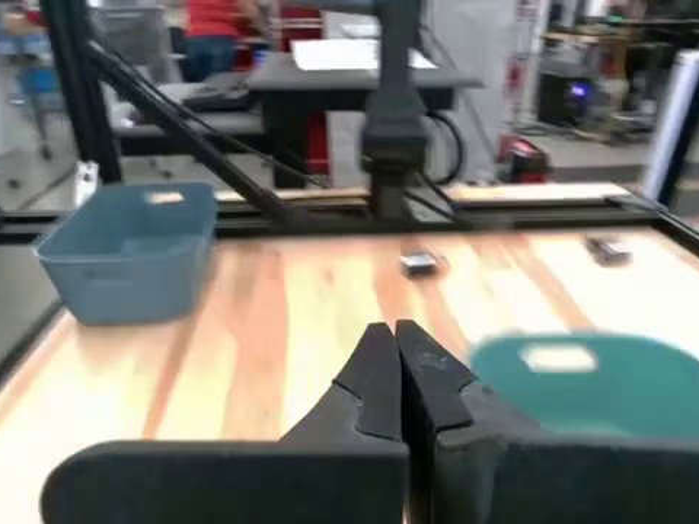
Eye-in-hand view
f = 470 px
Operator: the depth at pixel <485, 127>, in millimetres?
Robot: 2270
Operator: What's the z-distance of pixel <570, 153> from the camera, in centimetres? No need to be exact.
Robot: 382
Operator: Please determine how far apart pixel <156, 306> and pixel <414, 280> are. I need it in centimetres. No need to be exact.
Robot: 27
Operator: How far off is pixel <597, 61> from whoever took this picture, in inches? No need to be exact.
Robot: 171
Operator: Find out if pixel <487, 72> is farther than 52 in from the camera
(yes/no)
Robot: Yes
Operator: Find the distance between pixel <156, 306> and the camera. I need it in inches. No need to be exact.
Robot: 18
